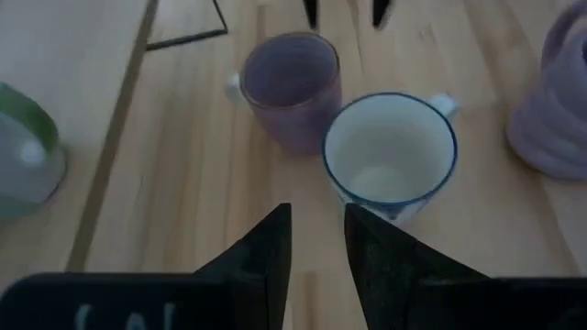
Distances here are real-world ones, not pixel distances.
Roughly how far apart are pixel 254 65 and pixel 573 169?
27.9 centimetres

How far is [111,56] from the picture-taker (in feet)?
0.76

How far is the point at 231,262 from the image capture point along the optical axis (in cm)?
6.4

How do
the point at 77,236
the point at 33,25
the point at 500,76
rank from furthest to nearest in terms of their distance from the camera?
the point at 500,76, the point at 33,25, the point at 77,236

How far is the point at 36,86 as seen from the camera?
0.23 m

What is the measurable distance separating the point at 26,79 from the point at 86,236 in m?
0.16

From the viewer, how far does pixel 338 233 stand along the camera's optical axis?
28.1cm

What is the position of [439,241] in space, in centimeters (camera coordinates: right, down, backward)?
(12.7, 6.5, -26.0)

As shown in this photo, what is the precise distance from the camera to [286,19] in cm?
42.8

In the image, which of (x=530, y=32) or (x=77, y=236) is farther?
(x=530, y=32)

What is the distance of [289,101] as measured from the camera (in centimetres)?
31.0

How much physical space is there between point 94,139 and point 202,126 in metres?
0.18

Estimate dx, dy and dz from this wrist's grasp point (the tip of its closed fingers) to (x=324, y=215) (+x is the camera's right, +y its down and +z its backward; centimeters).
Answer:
(1.8, 2.8, -18.1)

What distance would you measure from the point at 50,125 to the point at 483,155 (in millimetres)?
347

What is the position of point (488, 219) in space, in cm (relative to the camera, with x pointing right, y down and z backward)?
(17.0, 4.6, -26.0)

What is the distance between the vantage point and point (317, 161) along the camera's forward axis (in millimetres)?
318

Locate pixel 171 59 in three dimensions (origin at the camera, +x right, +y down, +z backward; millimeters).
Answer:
(-187, -163, -443)

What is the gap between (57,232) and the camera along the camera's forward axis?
169mm

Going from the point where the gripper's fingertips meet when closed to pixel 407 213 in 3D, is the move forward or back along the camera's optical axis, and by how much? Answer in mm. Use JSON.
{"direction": "forward", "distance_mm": 81}

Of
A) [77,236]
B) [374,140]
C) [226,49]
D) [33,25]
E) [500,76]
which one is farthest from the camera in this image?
[226,49]

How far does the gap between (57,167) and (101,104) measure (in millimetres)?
52

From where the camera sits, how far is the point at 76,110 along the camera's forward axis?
0.21m

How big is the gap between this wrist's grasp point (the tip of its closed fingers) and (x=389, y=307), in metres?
0.04

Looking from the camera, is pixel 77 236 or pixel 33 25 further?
pixel 33 25

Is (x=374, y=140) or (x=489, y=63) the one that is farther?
(x=489, y=63)

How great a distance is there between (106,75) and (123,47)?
2.9cm

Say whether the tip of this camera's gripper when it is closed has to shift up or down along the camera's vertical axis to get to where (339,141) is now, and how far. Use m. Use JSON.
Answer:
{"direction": "up", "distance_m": 0.038}
